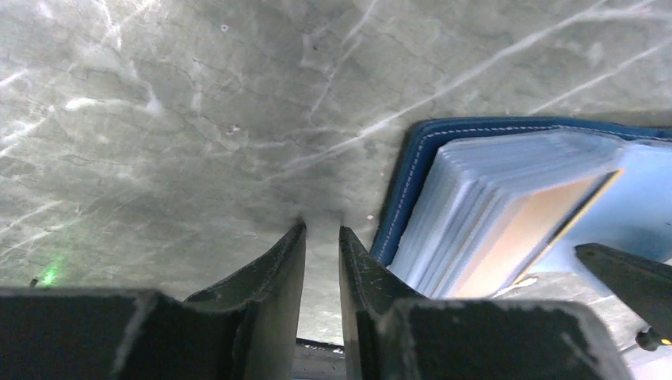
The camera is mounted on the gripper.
I'm wondering how far the surface at [437, 226] is from the surface at [92, 262]. (in metres) Format: JSON
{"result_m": 0.142}
How far is the surface at [356, 142] from me, looking through this camera (metres)? Format: JSON
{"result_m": 0.121}
How far does the surface at [276, 91] sit from the surface at [318, 135] (metres)? Format: JSON
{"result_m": 0.021}
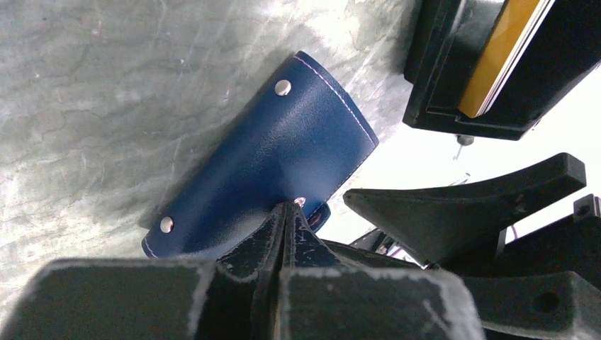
I'm wondering how far the surface at [243, 164] is from the surface at [473, 271]. (in metres) Format: JSON
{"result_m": 0.135}
How far is the surface at [73, 190] from me, looking through this camera (metres)? Format: JSON
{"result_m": 0.104}
How far does the surface at [129, 292] sit from the surface at [32, 74] (metres)? Format: JSON
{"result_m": 0.078}
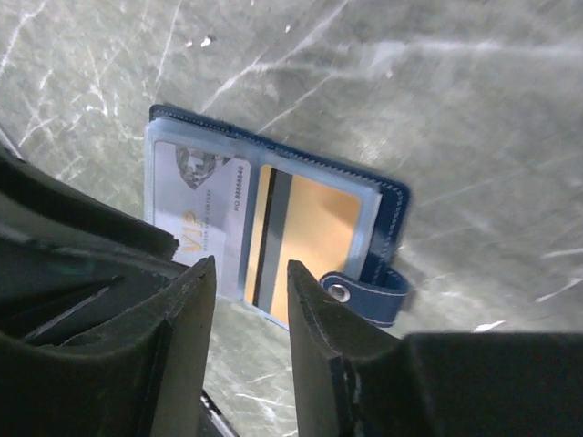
I'm wondering how far the surface at [456, 243] is from the surface at [426, 137]. (in metres) Format: JSON
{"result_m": 0.047}
How far is the surface at [173, 401] from me, looking through this camera (metres)? Format: JSON
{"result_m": 0.074}
How far does the surface at [266, 155] sit from the surface at [9, 285] (metres)? Format: JSON
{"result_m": 0.127}
